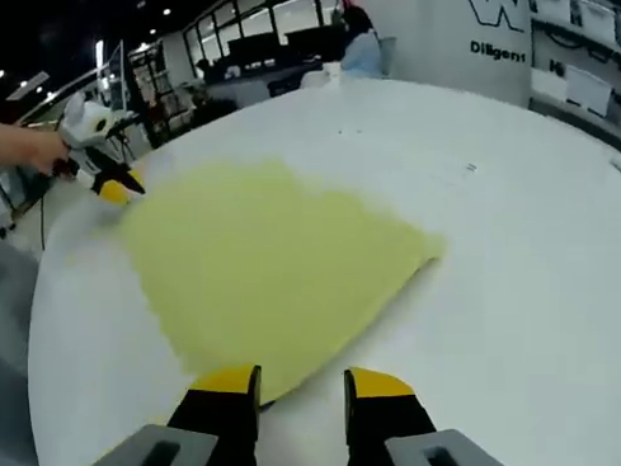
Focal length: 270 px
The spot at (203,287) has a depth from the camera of 21.7cm.
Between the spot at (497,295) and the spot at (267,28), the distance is 506.9cm.
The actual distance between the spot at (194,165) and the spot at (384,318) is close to 43.3cm.
